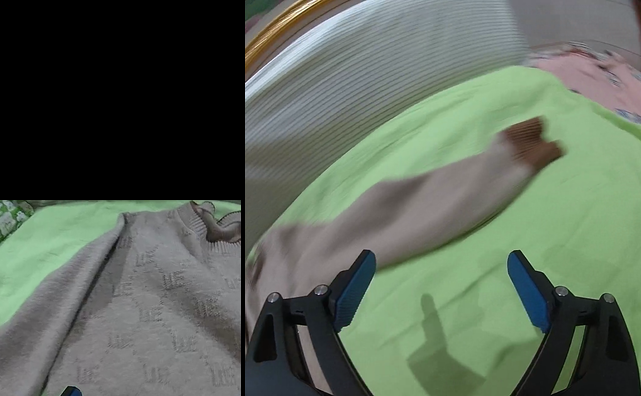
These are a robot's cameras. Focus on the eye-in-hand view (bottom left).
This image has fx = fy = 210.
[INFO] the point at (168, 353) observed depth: 19.1 centimetres
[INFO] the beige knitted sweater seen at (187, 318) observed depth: 21.0 centimetres
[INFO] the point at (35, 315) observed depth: 23.1 centimetres
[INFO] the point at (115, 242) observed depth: 29.6 centimetres
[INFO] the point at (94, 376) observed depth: 19.1 centimetres
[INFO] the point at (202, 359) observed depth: 18.2 centimetres
